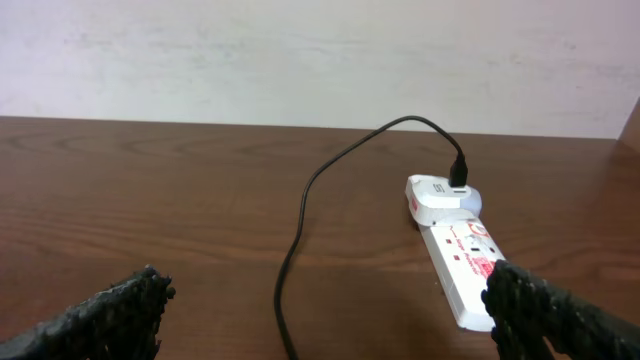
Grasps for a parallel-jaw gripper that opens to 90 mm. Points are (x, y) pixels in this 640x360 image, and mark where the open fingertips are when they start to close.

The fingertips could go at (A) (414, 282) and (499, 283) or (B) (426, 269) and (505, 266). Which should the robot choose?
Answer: B

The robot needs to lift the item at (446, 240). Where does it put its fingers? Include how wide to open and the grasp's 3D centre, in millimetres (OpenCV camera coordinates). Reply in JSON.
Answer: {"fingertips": [[426, 273], [502, 260]], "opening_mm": 83, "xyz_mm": [144, 86, 314]}

